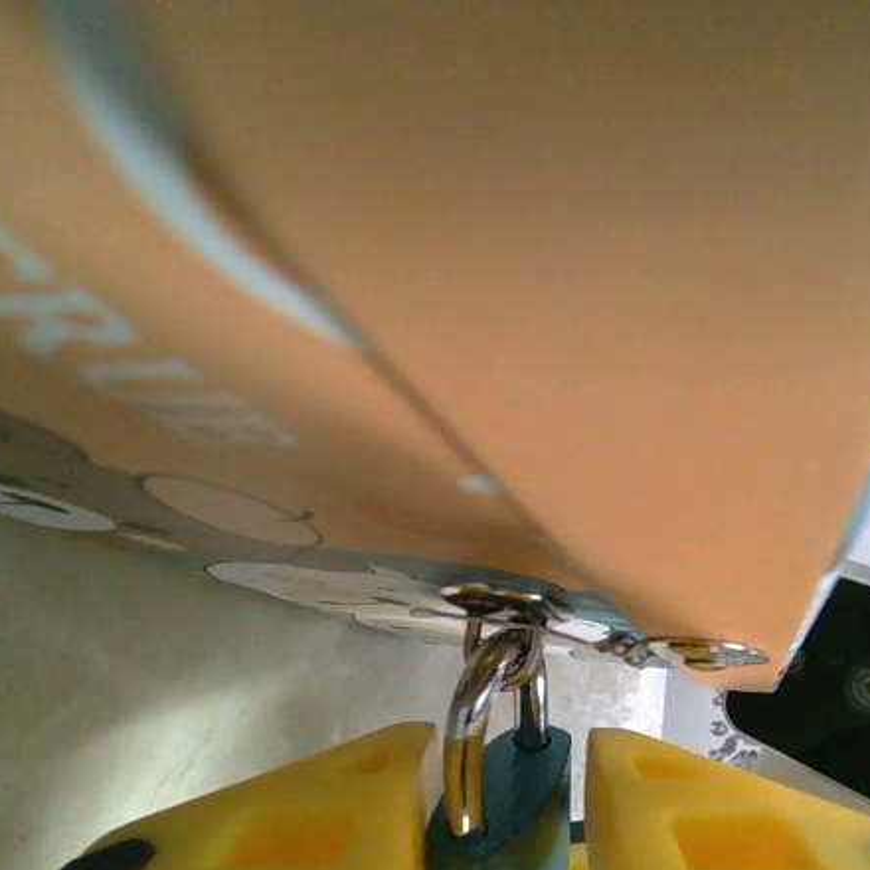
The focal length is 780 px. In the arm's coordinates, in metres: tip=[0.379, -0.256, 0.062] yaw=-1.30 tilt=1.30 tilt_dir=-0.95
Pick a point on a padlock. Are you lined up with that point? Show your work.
Padlock: pixel (495, 841)
Where the gripper would land if it went straight down: (513, 764)
Error right in the picture ≈ -0.014 m
Error up in the picture ≈ -0.001 m
Picture right, in the arm's axes = (cos(yaw), sin(yaw)) = (cos(-1.30), sin(-1.30)) = (0.267, -0.964)
Picture up, in the arm's axes = (-sin(yaw), cos(yaw)) = (0.964, 0.267)
Move = error right · picture right + error up · picture up = -0.014 · (0.267, -0.964) + (-0.001) · (0.964, 0.267) = (-0.005, 0.013) m
Goal = tip + move = (0.379, -0.256) + (-0.005, 0.013) = (0.374, -0.243) m
Distance to move = √((-0.005)² + 0.013²) = 0.014 m
Lined up (within 0.02 m)? 0.014 < 0.02, so yes
